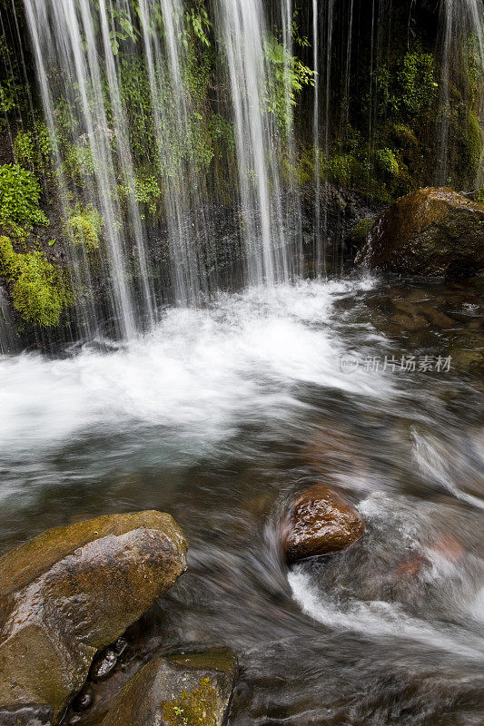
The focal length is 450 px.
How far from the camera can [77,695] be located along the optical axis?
2.14 m

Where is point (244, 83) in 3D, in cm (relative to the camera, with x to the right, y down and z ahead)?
(5, -557, 889)

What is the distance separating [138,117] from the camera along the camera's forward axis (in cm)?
758

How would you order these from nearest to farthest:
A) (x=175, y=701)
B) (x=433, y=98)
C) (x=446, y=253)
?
(x=175, y=701)
(x=446, y=253)
(x=433, y=98)

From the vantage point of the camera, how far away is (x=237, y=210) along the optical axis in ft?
31.9

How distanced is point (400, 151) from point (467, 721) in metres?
12.1

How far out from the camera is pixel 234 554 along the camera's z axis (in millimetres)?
3314

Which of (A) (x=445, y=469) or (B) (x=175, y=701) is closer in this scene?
(B) (x=175, y=701)

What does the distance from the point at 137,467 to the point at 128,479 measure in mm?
225

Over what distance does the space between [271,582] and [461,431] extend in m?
2.98

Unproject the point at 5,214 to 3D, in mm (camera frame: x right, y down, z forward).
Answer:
(-3512, -2208, 6629)

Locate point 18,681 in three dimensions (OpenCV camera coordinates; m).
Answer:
(-1.00, 1.42, 1.99)

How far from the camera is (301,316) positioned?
27.3 feet

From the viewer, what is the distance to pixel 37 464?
14.6ft

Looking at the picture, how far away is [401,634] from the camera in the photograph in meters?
2.72

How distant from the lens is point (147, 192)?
7.94 meters

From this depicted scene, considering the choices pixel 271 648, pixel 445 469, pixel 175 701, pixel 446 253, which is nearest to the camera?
pixel 175 701

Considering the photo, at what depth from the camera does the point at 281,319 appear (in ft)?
26.9

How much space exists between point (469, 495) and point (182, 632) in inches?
112

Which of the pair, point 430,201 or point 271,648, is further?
point 430,201

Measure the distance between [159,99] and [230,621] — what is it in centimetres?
809

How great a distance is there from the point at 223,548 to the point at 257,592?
429 mm

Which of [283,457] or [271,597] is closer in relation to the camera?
[271,597]
